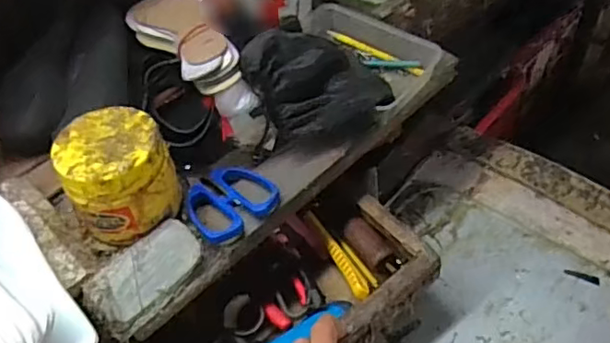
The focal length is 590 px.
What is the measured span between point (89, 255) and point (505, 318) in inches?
17.06

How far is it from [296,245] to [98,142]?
0.810ft

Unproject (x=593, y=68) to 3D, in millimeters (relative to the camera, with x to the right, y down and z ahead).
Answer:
(687, -244, 1401)

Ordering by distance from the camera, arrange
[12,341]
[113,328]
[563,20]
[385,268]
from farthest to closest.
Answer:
[563,20] > [385,268] > [113,328] > [12,341]

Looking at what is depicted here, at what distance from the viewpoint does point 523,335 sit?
24.63 inches

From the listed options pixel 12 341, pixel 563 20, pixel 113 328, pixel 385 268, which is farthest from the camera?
pixel 563 20

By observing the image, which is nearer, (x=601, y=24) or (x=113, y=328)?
(x=113, y=328)

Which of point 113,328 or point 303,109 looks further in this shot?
point 303,109

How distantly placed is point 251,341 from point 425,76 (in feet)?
1.113

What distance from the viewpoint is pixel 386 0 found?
2.467ft

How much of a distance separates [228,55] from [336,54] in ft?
0.444

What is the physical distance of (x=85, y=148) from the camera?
51.3 cm

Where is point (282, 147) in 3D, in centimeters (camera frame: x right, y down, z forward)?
(-2.4, -2.6, 61.7)

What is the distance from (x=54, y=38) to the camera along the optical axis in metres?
0.666

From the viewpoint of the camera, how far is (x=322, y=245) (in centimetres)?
65.1

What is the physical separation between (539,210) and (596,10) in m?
0.828

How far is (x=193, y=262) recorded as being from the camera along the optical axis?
0.529 m

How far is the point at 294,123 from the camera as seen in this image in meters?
0.576

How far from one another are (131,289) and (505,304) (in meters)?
0.400

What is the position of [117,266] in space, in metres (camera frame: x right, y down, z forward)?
(-0.165, 0.084, 0.518)

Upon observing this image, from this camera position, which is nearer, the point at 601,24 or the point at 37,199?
the point at 37,199

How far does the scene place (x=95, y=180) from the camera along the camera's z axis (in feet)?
1.602

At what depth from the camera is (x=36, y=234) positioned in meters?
0.525
